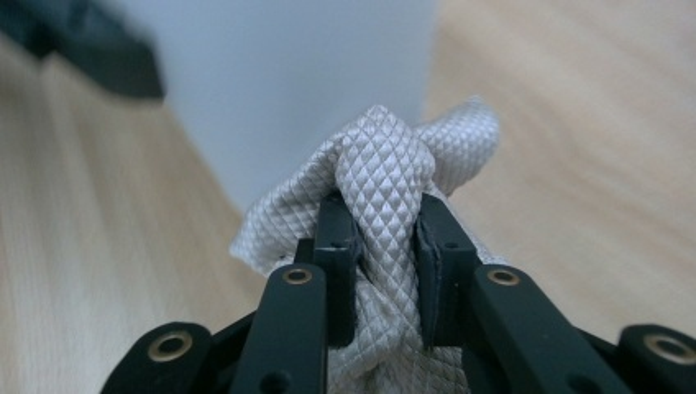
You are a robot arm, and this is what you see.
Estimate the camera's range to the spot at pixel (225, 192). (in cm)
16.7 centimetres
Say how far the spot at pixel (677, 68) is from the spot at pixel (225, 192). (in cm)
23.8 centimetres
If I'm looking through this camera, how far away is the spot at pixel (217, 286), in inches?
5.7 inches
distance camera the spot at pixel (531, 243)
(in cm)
14.4 centimetres
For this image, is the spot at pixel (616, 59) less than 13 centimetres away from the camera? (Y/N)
N
